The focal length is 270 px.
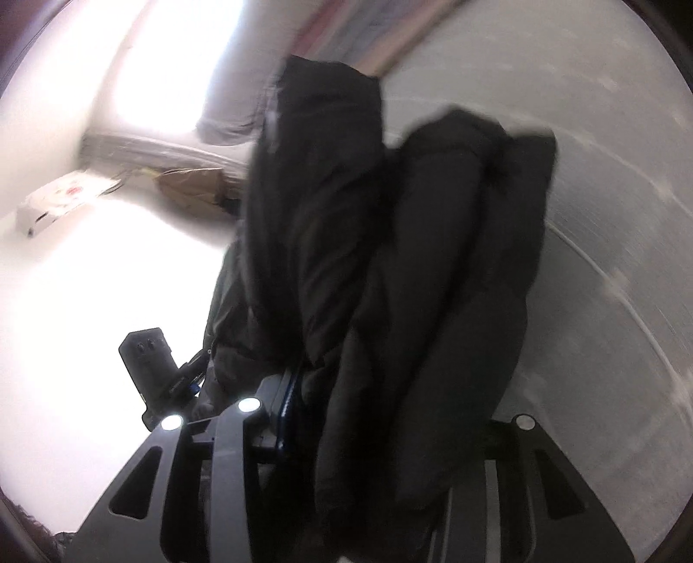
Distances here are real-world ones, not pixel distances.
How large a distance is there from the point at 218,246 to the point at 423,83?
71.11 inches

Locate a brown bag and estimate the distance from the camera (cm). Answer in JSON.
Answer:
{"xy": [195, 186], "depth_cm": 179.1}

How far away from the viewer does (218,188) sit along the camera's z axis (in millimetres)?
1831

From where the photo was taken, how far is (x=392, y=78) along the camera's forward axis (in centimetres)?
38.2

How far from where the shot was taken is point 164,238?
4.778 ft

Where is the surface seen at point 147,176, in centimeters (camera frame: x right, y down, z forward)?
(-184.1, -107.1, 174.8)

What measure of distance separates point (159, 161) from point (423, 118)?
99.17 inches

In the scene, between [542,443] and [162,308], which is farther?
[162,308]

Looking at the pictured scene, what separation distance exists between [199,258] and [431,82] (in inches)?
66.82

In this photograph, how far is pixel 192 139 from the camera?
5.816ft

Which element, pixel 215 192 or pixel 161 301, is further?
pixel 215 192

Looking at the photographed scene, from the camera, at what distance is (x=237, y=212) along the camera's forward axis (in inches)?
79.77

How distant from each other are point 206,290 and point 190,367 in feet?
4.48

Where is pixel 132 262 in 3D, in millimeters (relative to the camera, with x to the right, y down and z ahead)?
(-1263, -181, 1172)

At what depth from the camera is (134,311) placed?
3.318ft

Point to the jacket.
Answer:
(412, 260)

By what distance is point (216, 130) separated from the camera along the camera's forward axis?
65.4 centimetres

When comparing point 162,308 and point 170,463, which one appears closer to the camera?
point 170,463

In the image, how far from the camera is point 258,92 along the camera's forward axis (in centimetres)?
60.6
